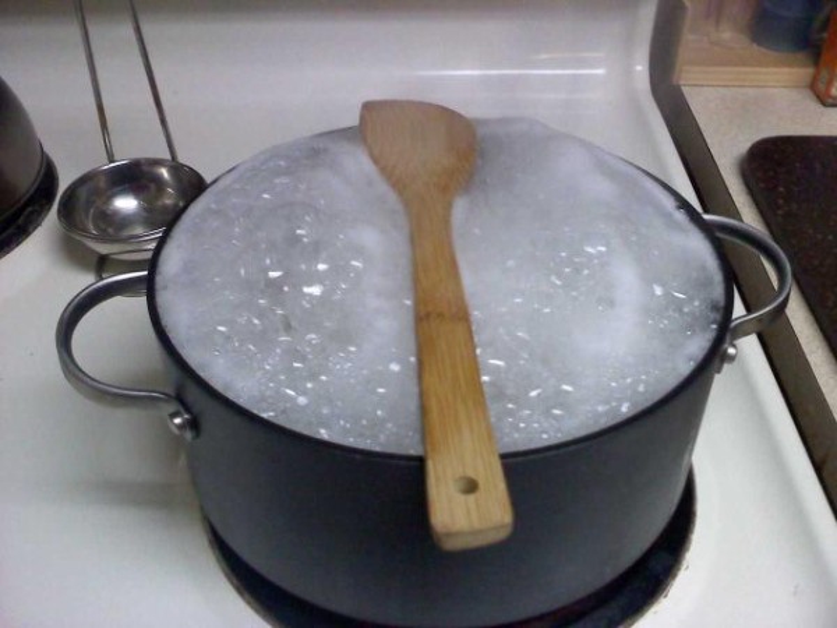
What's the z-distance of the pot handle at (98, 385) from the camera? Approximately 22.7 inches.
